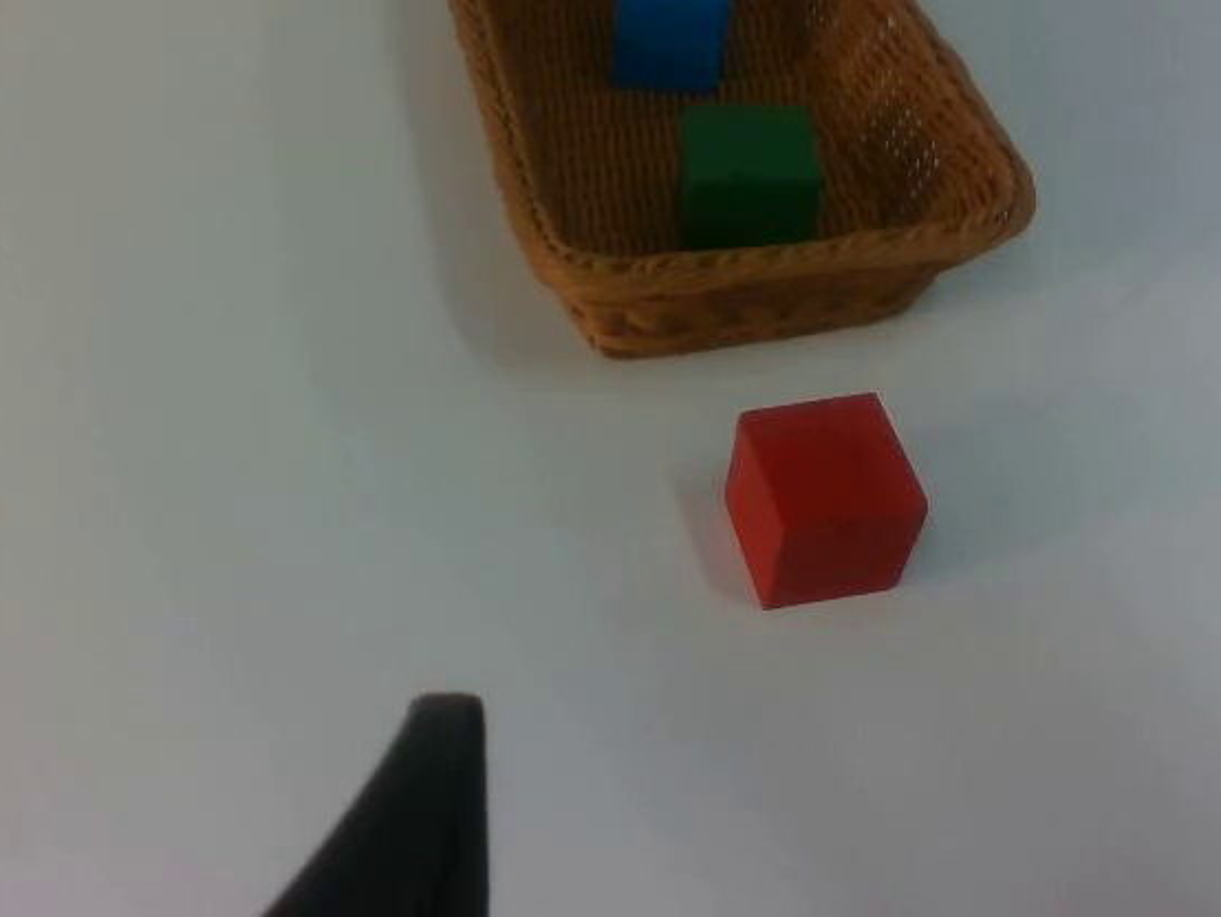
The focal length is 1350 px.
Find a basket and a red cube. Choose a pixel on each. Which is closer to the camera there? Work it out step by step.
Basket: at (781, 281), depth ≈ 48.3 cm
Red cube: at (825, 499), depth ≈ 43.2 cm
Comparison: 43.2 < 48.3
Closer to the camera: red cube
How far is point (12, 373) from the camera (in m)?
0.52
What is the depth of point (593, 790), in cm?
41.7
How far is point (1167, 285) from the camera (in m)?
0.57
